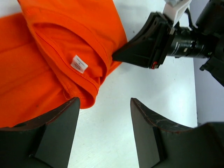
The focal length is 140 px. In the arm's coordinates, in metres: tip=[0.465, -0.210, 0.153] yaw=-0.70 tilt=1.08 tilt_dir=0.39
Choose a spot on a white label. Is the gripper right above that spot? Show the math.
White label: at (78, 63)
Spot straight below the gripper: (64, 95)
Error right in the image ≈ 0.012 m
Error up in the image ≈ 0.052 m
Image right, in the arm's axes = (cos(yaw), sin(yaw)) = (cos(-0.70), sin(-0.70)) = (0.765, -0.644)
Image up, in the arm's axes = (-sin(yaw), cos(yaw)) = (0.644, 0.765)
Move = error right * image right + error up * image up = 0.012 * (0.765, -0.644) + 0.052 * (0.644, 0.765) = (0.043, 0.032) m
New position = tip + move = (0.465, -0.210) + (0.043, 0.032) = (0.508, -0.178) m
Length of the move = sqrt(0.043^2 + 0.032^2) = 0.054 m
Lined up (within 0.02 m)? 0.054 >= 0.02, so no
